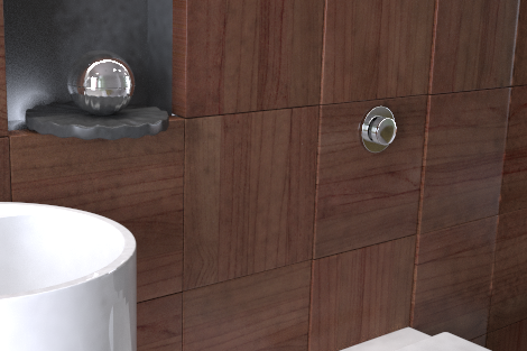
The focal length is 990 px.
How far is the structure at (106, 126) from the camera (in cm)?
159.4
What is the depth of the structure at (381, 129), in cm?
205.5
